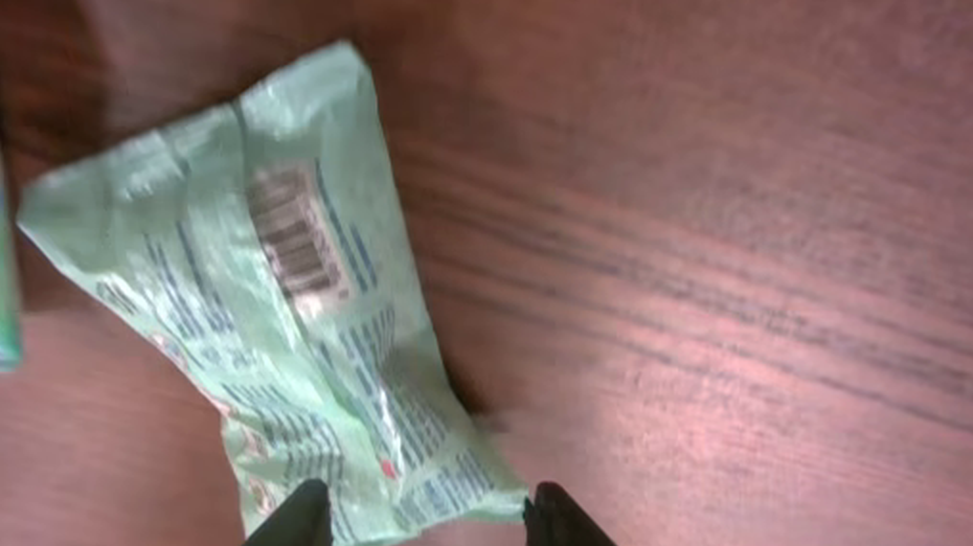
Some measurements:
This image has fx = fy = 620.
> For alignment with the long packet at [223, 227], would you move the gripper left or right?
Left.
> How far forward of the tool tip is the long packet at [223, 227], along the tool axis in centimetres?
4.8cm.
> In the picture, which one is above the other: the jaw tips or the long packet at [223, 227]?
The long packet at [223, 227].
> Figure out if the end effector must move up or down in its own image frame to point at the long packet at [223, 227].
Up.
